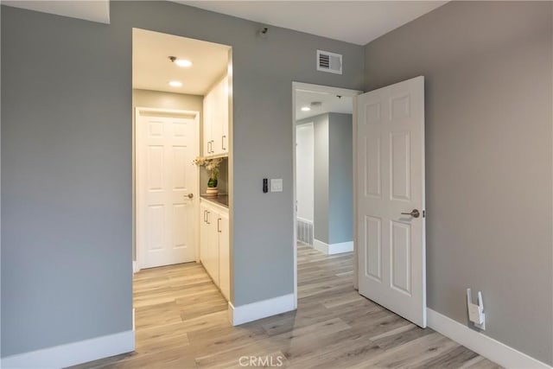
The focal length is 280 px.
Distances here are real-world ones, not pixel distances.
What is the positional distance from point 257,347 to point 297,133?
4.12 m

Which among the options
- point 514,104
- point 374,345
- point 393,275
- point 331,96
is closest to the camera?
point 514,104

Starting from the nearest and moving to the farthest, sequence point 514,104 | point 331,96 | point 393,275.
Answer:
1. point 514,104
2. point 393,275
3. point 331,96

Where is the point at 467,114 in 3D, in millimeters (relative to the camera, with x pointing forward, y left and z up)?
(2111, -1429, 525)

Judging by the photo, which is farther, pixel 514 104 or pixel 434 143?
pixel 434 143

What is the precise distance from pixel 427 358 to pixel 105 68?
3088 millimetres

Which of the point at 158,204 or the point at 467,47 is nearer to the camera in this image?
the point at 467,47

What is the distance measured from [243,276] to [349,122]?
10.9 ft

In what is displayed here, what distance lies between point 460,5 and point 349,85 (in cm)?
110

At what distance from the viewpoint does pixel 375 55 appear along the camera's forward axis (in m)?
2.91

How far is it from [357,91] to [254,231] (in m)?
1.84

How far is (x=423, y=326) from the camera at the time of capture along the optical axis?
7.79ft

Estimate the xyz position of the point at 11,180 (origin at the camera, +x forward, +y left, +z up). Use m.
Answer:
(1.81, 1.70, 0.03)

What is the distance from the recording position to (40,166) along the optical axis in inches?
73.7

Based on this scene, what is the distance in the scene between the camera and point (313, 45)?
2777 mm

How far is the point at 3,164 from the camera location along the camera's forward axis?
179 centimetres

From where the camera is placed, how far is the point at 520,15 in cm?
180

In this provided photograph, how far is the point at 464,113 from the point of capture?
2.13 m

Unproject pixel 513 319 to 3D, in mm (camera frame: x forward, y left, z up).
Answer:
(1875, -1580, -898)

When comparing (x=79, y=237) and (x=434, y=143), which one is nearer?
(x=79, y=237)

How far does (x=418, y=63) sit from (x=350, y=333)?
238cm

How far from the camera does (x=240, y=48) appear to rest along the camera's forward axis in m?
2.45

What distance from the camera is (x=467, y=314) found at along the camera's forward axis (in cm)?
213
